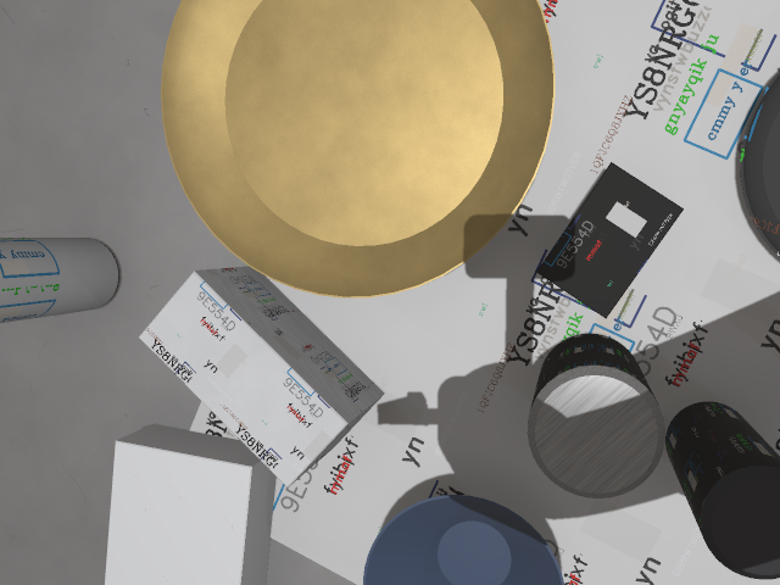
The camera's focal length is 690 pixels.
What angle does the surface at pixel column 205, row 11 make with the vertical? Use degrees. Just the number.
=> 55
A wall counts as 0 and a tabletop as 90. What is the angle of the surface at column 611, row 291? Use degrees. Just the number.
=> 90
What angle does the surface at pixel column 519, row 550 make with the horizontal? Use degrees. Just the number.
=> 55
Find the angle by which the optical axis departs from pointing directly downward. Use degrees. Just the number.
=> 16
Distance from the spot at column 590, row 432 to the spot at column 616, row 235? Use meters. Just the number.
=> 0.123
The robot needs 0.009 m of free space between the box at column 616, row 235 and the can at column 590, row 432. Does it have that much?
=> Yes.
